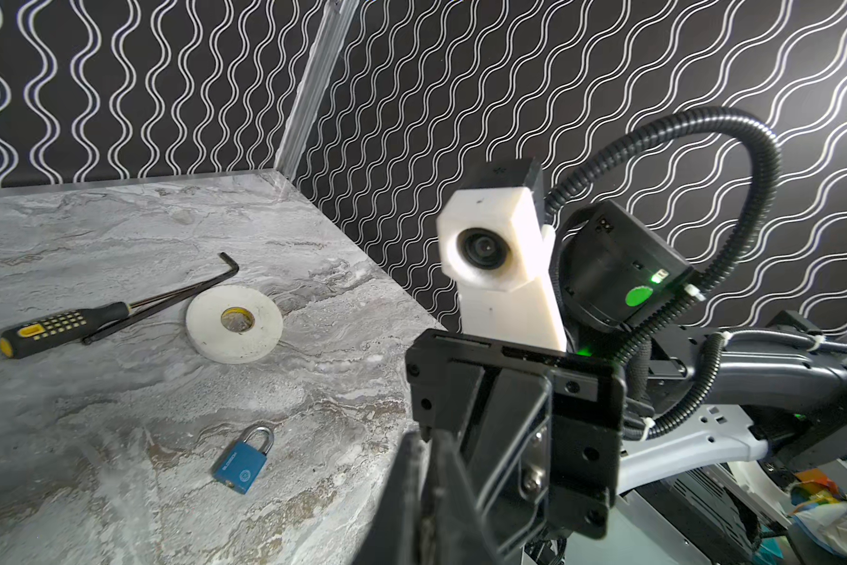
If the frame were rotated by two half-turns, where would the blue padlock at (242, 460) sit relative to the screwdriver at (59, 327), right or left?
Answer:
Right.
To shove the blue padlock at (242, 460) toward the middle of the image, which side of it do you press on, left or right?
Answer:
Left.
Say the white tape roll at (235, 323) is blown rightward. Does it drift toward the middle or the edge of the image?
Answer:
The middle.
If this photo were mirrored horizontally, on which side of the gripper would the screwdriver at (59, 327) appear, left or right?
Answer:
Right.
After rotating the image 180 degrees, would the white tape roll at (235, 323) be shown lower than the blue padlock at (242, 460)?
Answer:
Yes.
